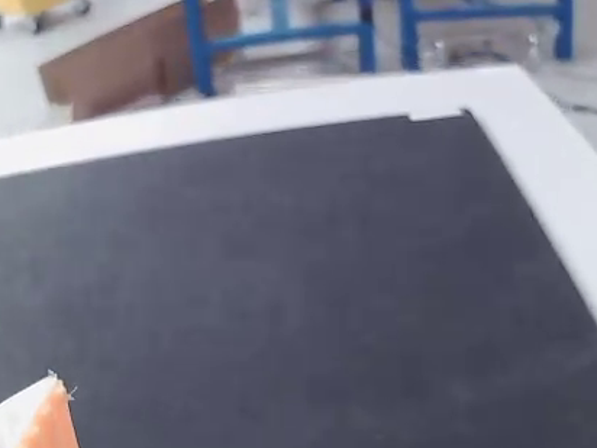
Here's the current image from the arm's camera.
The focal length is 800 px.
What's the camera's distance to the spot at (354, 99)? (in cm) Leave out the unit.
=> 106.9
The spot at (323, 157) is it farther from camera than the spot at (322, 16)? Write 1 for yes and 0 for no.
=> 0
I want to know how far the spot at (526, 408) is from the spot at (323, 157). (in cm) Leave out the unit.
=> 45.2
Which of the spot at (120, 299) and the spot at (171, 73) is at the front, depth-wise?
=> spot at (120, 299)
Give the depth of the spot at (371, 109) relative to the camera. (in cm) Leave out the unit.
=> 103.2
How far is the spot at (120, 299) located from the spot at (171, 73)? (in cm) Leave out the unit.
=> 265.6
